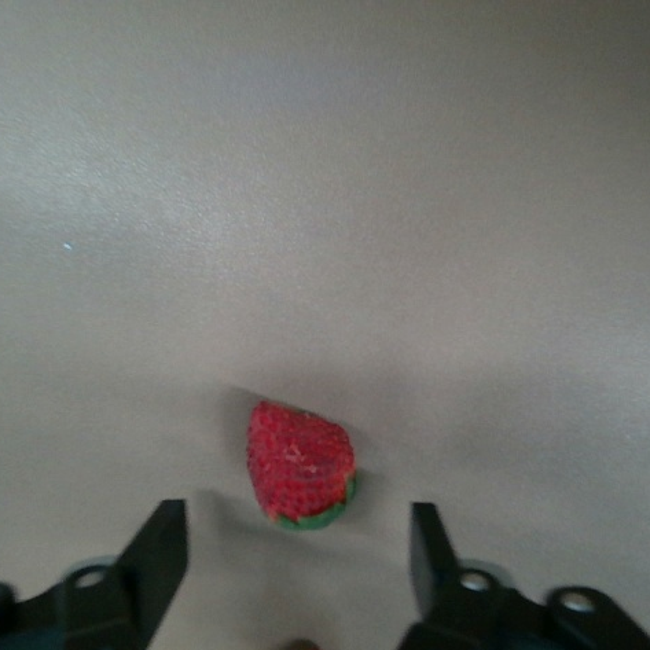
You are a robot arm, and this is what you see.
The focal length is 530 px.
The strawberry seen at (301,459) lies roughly 29 mm from the fingertips.
